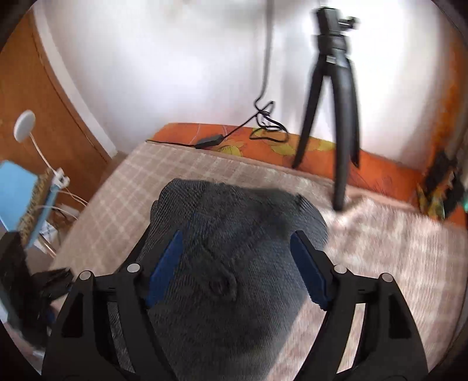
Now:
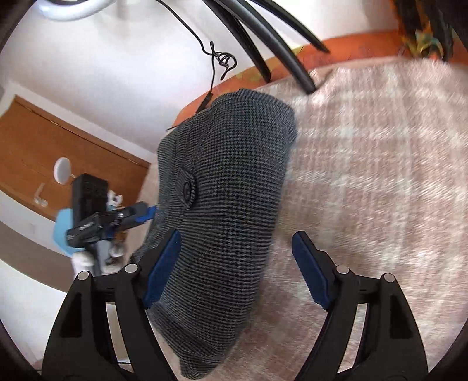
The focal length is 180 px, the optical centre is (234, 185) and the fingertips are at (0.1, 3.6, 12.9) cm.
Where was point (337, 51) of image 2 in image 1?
[365, 170]
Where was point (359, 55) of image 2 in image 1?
[382, 187]
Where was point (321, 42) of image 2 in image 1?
[357, 153]
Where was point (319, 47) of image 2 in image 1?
[354, 158]
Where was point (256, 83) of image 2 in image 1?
[279, 158]
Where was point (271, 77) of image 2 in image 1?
[300, 165]
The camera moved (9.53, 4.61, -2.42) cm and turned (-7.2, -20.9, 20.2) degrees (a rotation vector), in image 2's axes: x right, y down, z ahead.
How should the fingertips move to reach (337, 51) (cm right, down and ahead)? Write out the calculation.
Same point in image 1: (365, 170)
Lens distortion: too large to triangulate
Estimated depth: about 13.7 cm
Right of the camera: about 11.8 cm
Down from the camera: about -15.4 cm
From the fingertips = (right, down, depth) - fingertips = (11.8, -15.4, 13.7) - (0.1, 3.6, 12.9) = (11.7, -19.0, 0.8) cm
Would closing now pinch that exact spot? no
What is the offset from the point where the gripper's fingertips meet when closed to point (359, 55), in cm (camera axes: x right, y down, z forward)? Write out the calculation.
Same point in image 1: (382, 187)
Lens distortion: too large to triangulate
Estimated depth: about 11.6 cm
Right of the camera: about 13.2 cm
Down from the camera: about -13.7 cm
From the fingertips = (right, down, depth) - fingertips = (13.2, -13.7, 11.6) - (0.1, 3.6, 12.9) = (13.1, -17.3, -1.3) cm
Would closing now pinch that exact spot? no
